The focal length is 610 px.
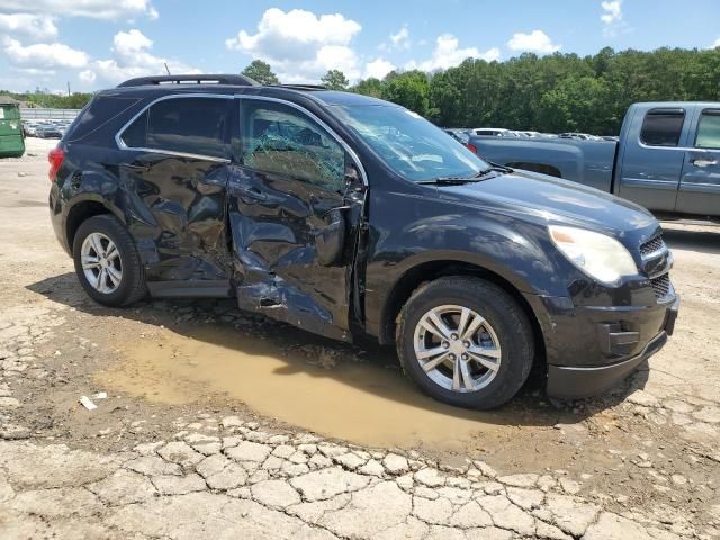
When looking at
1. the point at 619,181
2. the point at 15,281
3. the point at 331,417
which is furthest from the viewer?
the point at 619,181

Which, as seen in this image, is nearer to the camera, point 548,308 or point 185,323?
point 548,308

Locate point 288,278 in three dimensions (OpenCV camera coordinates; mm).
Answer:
(-487, 57, 4188)

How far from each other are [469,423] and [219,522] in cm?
150

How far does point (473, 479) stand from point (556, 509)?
15.9 inches

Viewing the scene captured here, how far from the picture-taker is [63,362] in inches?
167

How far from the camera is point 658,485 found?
9.64 feet

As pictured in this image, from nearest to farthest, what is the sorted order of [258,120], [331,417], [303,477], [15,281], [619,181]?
1. [303,477]
2. [331,417]
3. [258,120]
4. [15,281]
5. [619,181]

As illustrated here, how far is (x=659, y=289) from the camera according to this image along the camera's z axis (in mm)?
3578

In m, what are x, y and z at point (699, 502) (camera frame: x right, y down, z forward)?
(1.55, 1.06, 2.81)

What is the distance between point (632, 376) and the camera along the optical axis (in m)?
4.12

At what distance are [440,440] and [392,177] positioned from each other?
5.20 ft

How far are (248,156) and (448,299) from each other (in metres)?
1.83

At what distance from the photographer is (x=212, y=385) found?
3951 millimetres

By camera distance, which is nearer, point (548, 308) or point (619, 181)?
point (548, 308)

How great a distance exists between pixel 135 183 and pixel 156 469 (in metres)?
2.63

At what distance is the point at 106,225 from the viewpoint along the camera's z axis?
5.05 meters

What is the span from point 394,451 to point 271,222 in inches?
70.8

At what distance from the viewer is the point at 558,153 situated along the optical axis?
9.02 meters

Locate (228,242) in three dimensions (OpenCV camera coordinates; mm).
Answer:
(-955, -201, 4480)

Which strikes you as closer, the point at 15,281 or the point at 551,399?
the point at 551,399

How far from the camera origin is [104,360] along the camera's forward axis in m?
4.30

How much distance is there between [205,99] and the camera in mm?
4664
